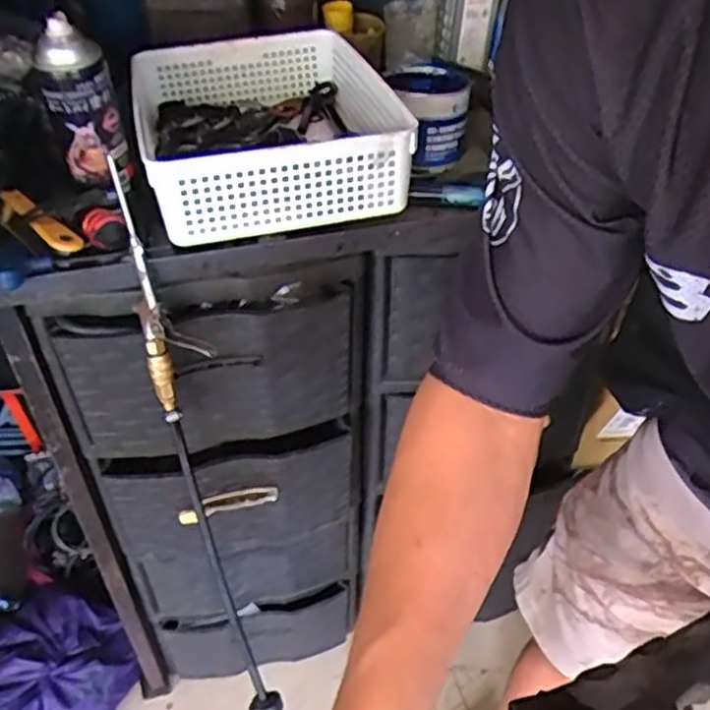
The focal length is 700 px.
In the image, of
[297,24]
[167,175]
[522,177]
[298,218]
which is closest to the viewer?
[522,177]

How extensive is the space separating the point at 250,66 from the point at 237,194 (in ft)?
1.05

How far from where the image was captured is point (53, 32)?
61.8 centimetres

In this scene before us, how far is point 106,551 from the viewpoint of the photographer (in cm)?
91.4

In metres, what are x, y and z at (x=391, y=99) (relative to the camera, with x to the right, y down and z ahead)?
(0.037, -0.256, 0.702)

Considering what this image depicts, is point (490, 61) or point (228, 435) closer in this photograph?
point (228, 435)

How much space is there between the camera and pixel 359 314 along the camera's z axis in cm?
77.4

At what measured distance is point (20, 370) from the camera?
696 millimetres

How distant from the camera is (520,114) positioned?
319 mm

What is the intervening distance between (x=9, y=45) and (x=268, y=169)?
44.1 cm

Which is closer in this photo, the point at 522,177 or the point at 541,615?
the point at 522,177

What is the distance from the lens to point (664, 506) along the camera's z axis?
589 millimetres

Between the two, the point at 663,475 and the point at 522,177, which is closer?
the point at 522,177

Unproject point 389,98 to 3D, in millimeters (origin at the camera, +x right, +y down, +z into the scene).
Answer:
(35, -259, 709)

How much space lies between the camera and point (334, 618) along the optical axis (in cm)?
118.9

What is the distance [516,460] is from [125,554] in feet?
2.24

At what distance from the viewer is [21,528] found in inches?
49.01

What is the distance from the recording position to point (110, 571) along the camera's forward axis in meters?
0.94

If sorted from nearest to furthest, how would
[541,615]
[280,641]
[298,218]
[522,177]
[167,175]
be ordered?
[522,177], [167,175], [298,218], [541,615], [280,641]

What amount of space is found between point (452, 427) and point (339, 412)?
0.43 meters

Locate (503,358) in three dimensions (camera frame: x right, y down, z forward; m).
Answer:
(0.083, 0.002, 0.388)

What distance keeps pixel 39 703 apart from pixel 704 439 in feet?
3.35

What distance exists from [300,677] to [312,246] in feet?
2.74
